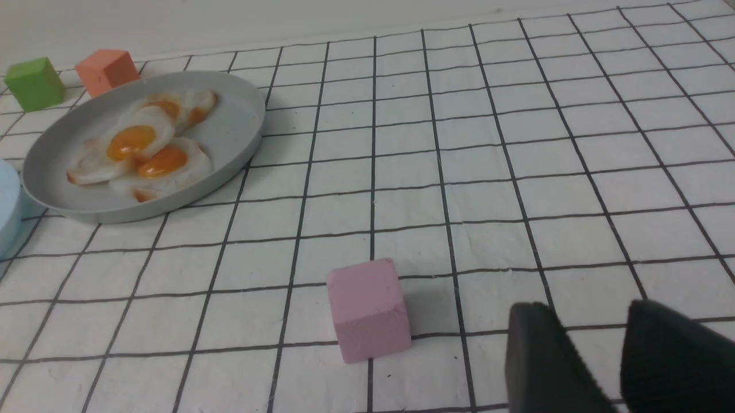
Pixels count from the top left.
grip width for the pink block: 1.3 inches
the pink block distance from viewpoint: 9.4 inches
